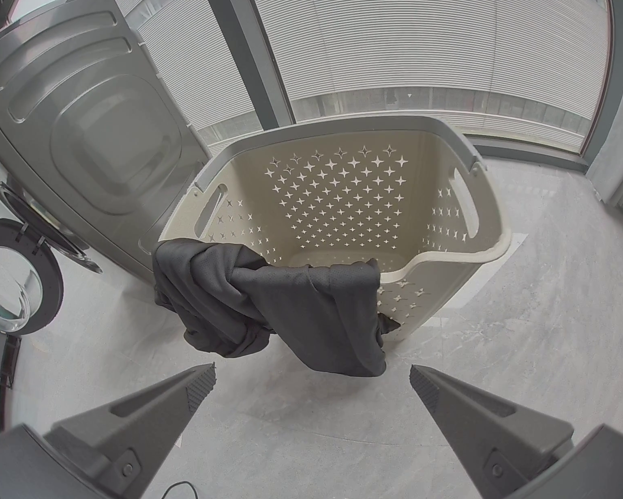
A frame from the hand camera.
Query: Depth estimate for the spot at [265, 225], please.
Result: 46.7 cm
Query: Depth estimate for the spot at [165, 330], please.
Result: 56.4 cm
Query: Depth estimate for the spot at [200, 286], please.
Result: 20.3 cm
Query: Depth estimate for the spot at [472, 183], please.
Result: 19.4 cm
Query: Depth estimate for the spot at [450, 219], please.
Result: 26.0 cm
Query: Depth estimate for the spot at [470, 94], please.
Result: 56.8 cm
